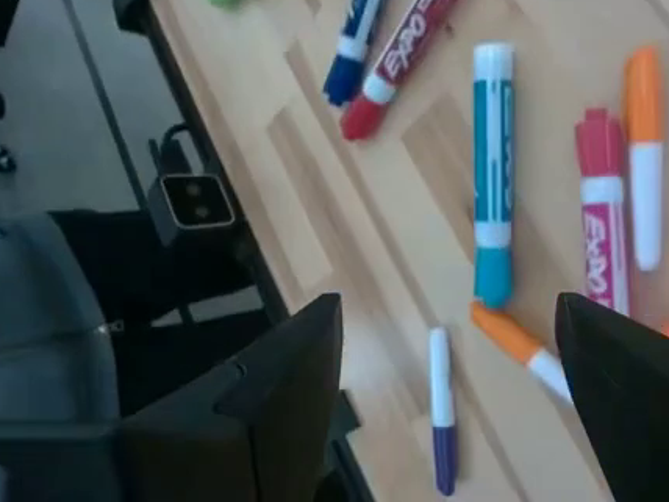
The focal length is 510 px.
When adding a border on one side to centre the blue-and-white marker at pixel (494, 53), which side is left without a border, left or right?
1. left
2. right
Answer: 1.
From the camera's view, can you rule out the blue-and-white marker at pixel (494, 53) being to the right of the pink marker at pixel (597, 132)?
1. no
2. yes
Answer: 2.
